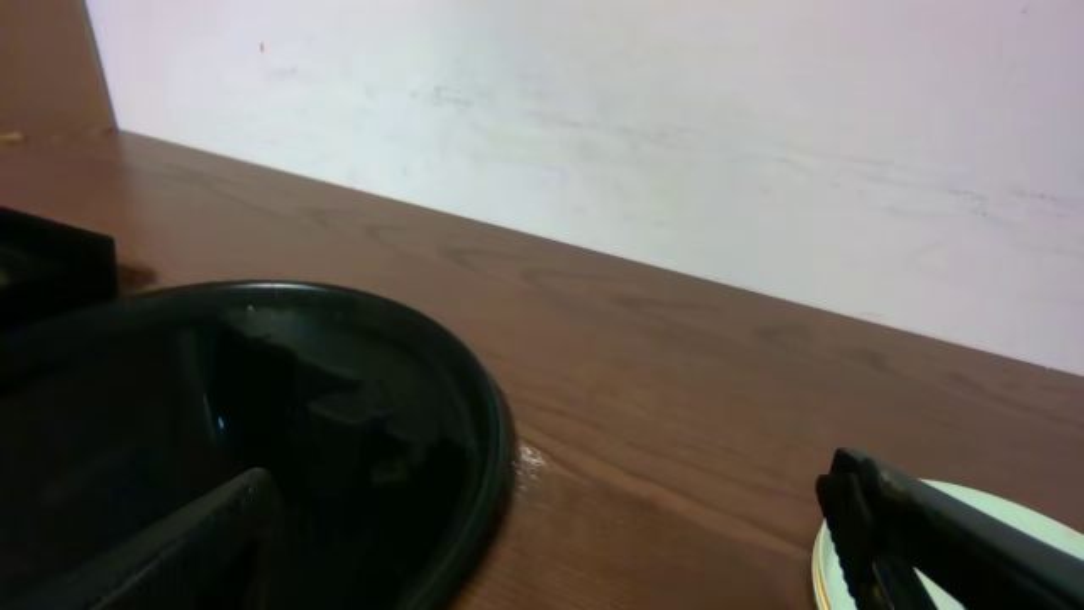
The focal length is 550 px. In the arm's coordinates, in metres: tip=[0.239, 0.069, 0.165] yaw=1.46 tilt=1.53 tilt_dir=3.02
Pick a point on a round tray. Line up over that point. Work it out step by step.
Round tray: pixel (253, 390)
Spot straight below the gripper: below the image
Gap right in the image ≈ -0.179 m
Gap up in the image ≈ 0.237 m
Image right, in the arm's axes = (cos(yaw), sin(yaw)) = (cos(1.46), sin(1.46)) = (0.111, 0.994)
Image up, in the arm's axes = (-sin(yaw), cos(yaw)) = (-0.994, 0.111)
Move = gap right × image right + gap up × image up = -0.179 × (0.111, 0.994) + 0.237 × (-0.994, 0.111) = (-0.255, -0.152) m
Target = tip + move = (0.239, 0.069) + (-0.255, -0.152) = (-0.016, -0.083) m
Length of the move = √((-0.255)² + (-0.152)²) = 0.297 m
Already lined up (within 0.02 m)? 0.297 ≥ 0.02, so no
